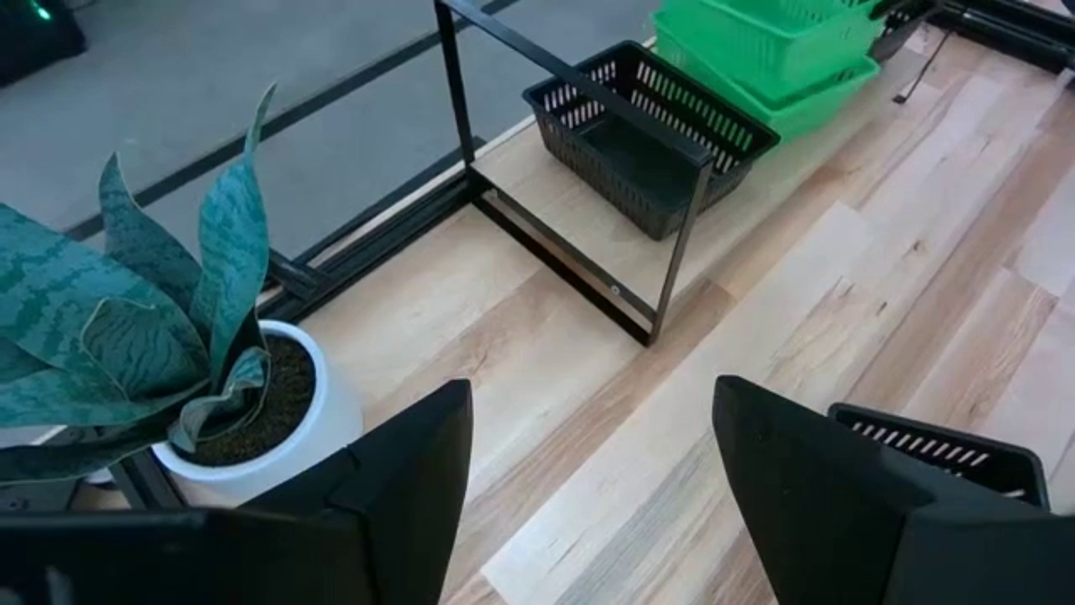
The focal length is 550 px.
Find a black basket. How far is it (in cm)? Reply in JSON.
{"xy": [696, 111], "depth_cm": 41.7}
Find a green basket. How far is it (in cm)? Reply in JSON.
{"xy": [793, 115], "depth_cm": 39.5}
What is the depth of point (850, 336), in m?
0.407
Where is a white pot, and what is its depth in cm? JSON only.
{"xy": [330, 427], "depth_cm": 31.6}
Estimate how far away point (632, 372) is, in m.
0.393
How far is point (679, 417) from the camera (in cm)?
37.5
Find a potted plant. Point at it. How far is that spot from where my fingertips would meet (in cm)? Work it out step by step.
Where the fingertips would meet: pixel (593, 403), depth ≈ 11.0 cm
Potted plant: pixel (143, 358), depth ≈ 22.2 cm
Ahead = object depth - fingertip depth = 22.2 - 11.0 = 11.2 cm
Right of the fingertips ≈ -17.5 cm
Down from the fingertips ≈ 0.2 cm
Total distance = √(ahead² + right² + down²) = √(11.2² + (-17.5)² + 0.2²) = 20.8 cm
